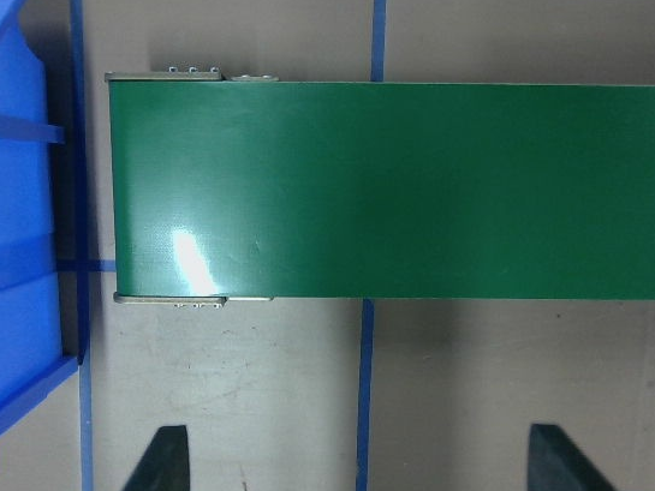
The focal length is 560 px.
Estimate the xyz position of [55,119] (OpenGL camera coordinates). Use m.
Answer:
(-0.220, 0.102, -0.447)

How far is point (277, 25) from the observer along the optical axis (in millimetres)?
439

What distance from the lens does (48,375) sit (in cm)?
42.7

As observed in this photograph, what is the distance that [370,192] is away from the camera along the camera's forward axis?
0.39 metres

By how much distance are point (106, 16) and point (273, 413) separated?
35.5 cm

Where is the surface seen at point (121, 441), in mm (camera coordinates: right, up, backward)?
(-179, -170, -485)

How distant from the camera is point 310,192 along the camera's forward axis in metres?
0.39

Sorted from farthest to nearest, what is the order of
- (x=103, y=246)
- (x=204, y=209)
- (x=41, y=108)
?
(x=103, y=246) → (x=41, y=108) → (x=204, y=209)

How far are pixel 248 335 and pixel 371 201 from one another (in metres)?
0.17

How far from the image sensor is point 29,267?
0.42 meters

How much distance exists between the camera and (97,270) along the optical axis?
0.46m

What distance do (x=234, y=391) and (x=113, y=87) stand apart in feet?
0.87

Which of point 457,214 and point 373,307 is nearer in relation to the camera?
point 457,214

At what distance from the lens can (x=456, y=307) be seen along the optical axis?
0.47 meters

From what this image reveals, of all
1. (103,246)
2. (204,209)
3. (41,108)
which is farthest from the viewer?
(103,246)

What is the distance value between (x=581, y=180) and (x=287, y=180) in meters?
0.20

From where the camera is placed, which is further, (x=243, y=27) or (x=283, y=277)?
(x=243, y=27)

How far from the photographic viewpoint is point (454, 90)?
1.248 ft

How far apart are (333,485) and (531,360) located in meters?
0.20

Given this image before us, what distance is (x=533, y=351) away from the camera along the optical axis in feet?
1.57

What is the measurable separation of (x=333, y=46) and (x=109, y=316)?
29.0cm

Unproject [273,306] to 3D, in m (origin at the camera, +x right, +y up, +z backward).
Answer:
(-0.046, -0.052, -0.470)

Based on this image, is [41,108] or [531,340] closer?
[41,108]
